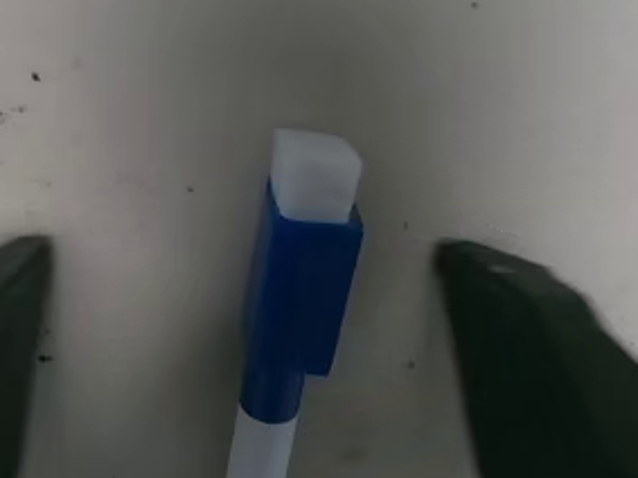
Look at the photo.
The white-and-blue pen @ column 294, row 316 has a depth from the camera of 114 mm.
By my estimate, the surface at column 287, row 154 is 111 mm from the camera.
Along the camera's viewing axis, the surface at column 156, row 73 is 105 mm out.
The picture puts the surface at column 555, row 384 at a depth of 96 mm.
